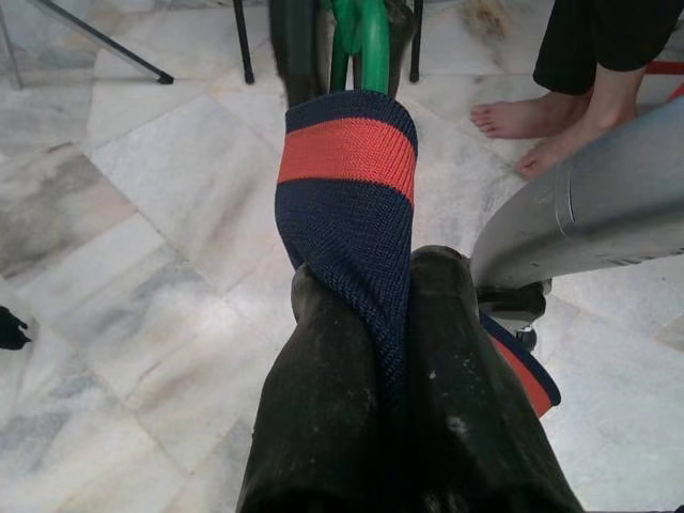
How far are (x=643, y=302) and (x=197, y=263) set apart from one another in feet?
2.915

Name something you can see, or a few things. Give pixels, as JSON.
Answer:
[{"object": "orange band", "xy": [347, 151]}]

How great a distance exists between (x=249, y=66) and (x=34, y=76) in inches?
23.41

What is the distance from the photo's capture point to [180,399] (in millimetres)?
807

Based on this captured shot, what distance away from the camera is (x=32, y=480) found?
0.778m

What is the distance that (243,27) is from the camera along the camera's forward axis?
100.5 cm

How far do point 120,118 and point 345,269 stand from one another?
1176mm

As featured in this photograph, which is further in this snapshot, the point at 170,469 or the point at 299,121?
the point at 170,469

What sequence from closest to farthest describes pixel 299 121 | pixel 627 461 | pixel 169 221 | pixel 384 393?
pixel 384 393 < pixel 299 121 < pixel 627 461 < pixel 169 221

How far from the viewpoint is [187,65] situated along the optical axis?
1.092 metres

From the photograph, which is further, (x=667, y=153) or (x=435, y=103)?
(x=435, y=103)

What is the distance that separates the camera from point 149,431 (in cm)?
79.1

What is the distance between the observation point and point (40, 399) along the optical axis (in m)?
0.829

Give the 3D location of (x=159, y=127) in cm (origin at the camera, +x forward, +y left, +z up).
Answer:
(103.0, 43.6, 32.4)

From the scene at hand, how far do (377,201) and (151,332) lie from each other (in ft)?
2.905

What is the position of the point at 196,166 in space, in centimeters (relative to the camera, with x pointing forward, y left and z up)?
(98.4, 33.1, 21.9)

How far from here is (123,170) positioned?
99.7 centimetres

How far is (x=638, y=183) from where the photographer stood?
254 millimetres
